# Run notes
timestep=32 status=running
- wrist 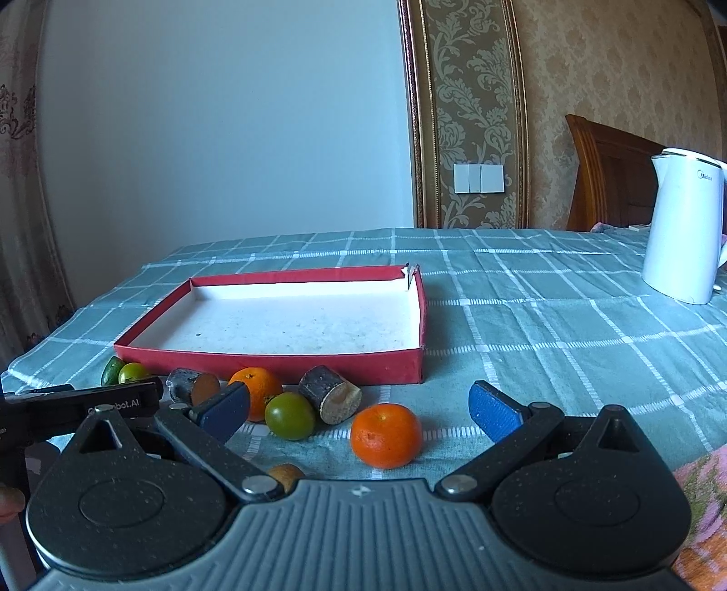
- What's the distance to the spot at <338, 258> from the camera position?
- I'd say 0.589 meters.
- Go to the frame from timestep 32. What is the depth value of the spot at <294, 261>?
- Somewhere near 0.592 meters.
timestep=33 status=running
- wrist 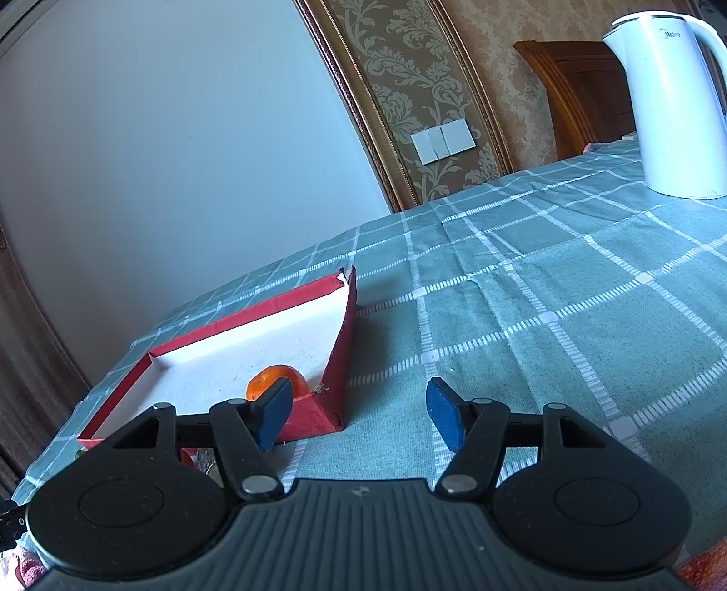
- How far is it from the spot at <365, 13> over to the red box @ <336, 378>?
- Straight line: 0.945 meters.
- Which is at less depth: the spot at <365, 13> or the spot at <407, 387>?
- The spot at <407, 387> is nearer the lens.
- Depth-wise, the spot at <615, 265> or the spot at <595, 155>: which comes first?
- I'd say the spot at <615, 265>.
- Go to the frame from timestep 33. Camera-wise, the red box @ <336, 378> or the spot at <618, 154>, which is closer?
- Pretty sure it's the red box @ <336, 378>.
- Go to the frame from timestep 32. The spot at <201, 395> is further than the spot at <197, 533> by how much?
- It's 0.202 meters farther away.
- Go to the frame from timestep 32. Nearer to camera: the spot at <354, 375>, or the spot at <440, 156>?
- The spot at <354, 375> is nearer.
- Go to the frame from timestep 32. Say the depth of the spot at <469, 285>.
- Maybe 0.446 meters.
